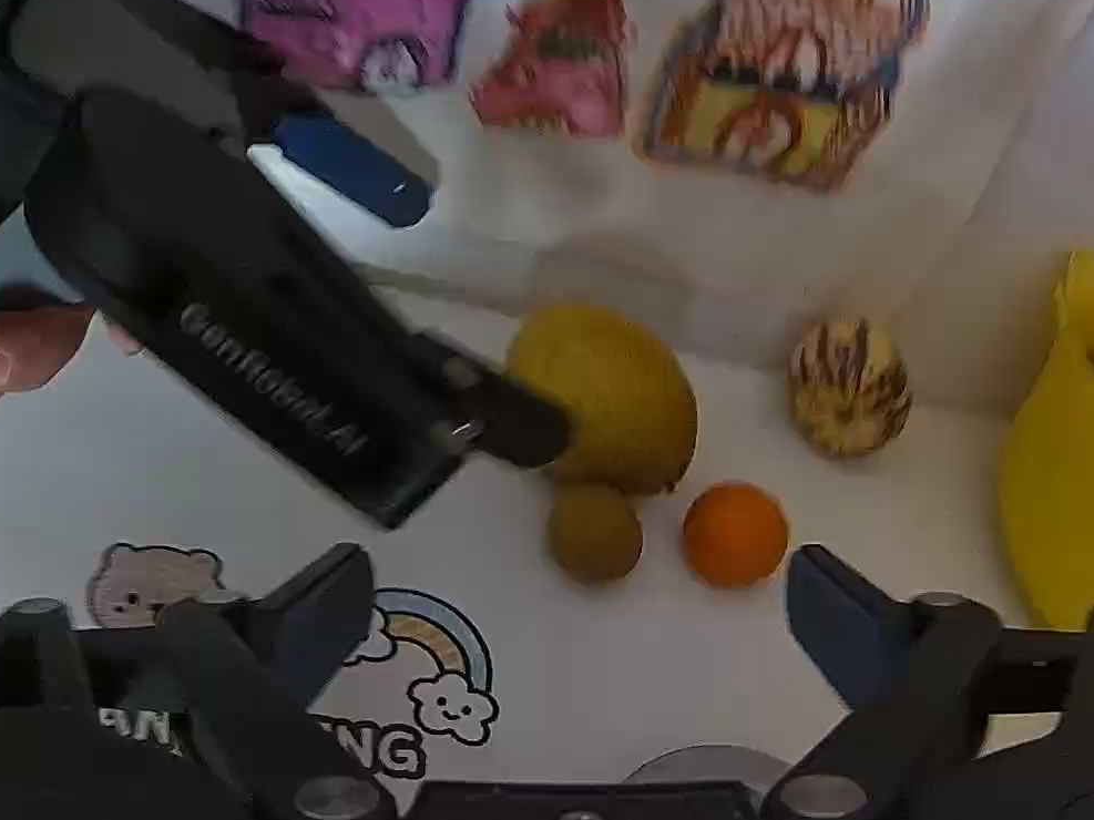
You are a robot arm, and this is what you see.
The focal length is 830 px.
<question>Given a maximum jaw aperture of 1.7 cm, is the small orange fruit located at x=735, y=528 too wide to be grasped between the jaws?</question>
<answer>yes</answer>
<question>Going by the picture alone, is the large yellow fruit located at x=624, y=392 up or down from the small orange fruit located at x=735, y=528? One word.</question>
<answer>up</answer>
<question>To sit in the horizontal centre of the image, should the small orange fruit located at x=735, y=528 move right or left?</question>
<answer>left</answer>
